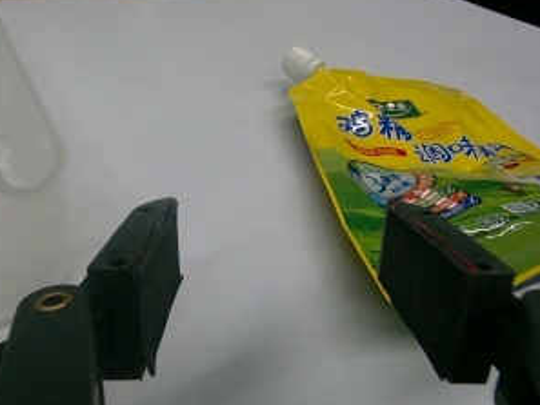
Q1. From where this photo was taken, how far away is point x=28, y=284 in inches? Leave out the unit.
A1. 5.1

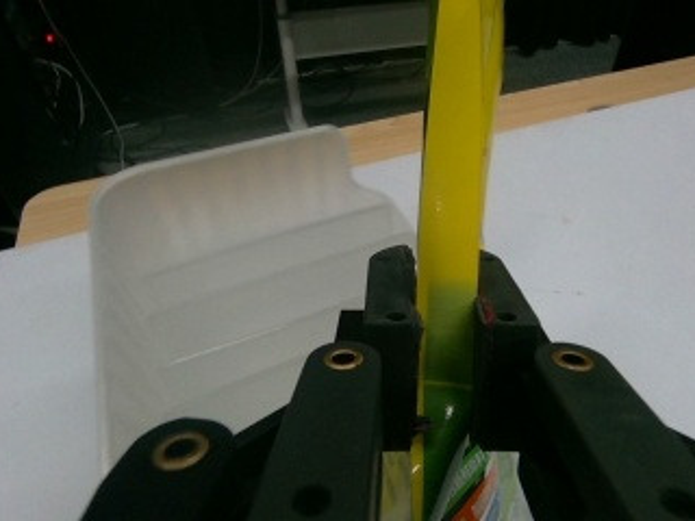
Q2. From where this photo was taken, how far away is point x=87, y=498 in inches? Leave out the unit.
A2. 8.4

